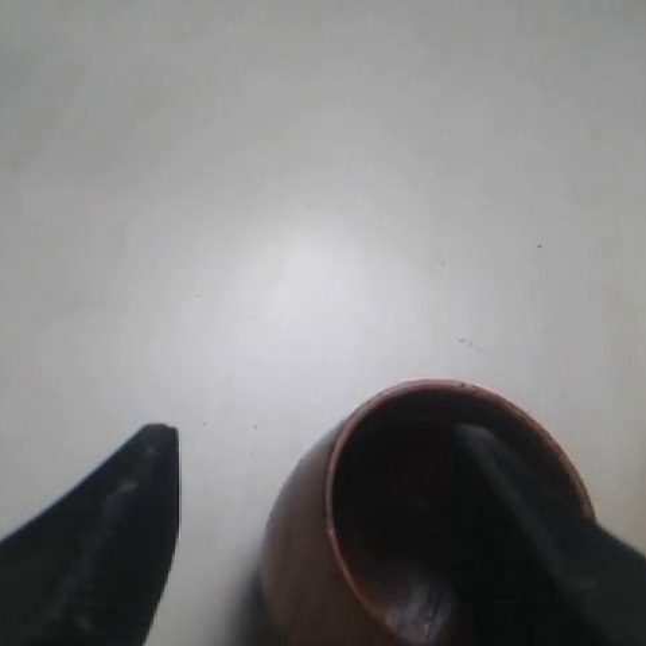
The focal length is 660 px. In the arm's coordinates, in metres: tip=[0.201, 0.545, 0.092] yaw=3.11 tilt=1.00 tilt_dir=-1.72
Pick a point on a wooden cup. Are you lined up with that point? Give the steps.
Wooden cup: pixel (310, 539)
Spot straight below the gripper: (273, 551)
Offset right in the image: about 0.006 m
Offset up in the image: about -0.001 m
Image right, in the arm's axes = (cos(yaw), sin(yaw)) = (cos(3.11), sin(3.11)) = (-1.000, 0.032)
Image up, in the arm's axes = (-sin(yaw), cos(yaw)) = (-0.032, -1.000)
Move = offset right * image right + offset up * image up = 0.006 * (-1.000, 0.032) + (-0.001) * (-0.032, -1.000) = (-0.006, 0.001) m
New position = tip + move = (0.201, 0.545) + (-0.006, 0.001) = (0.195, 0.546) m
Length of the move = sqrt((-0.006)^2 + 0.001^2) = 0.006 m
Lined up (within 0.02 m)? 0.006 < 0.02, so yes
